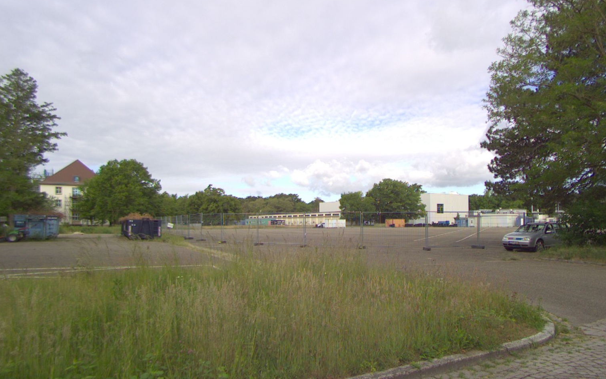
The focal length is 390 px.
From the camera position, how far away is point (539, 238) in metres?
19.3

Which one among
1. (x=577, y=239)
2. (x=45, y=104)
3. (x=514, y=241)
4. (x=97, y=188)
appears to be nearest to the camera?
(x=577, y=239)

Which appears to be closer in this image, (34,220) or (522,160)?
(522,160)

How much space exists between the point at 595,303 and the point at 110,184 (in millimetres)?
78557

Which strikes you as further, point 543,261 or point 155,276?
point 543,261

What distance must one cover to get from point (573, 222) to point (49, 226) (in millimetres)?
31892

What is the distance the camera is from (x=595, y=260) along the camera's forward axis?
13.9 m

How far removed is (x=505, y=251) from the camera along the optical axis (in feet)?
59.5

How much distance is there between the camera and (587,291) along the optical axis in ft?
27.2

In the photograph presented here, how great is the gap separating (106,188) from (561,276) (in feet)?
244

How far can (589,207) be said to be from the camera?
623 inches

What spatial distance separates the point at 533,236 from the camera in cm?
1898

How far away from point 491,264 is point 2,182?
29070 millimetres

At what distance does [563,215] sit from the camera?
56.6ft

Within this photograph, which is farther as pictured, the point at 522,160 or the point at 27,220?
the point at 27,220

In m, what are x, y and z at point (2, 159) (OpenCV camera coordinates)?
(-18.27, -1.73, 24.57)

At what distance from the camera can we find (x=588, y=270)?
37.5 ft

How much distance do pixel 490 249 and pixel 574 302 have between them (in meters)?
12.4

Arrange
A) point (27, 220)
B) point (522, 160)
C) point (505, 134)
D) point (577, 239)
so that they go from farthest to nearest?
1. point (27, 220)
2. point (522, 160)
3. point (505, 134)
4. point (577, 239)

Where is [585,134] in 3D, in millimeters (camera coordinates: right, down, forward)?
(9893, -1818, 13630)

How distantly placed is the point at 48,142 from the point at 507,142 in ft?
276

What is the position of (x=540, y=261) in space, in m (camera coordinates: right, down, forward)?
(8.63, 2.52, 13.98)

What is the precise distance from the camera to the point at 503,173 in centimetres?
2404
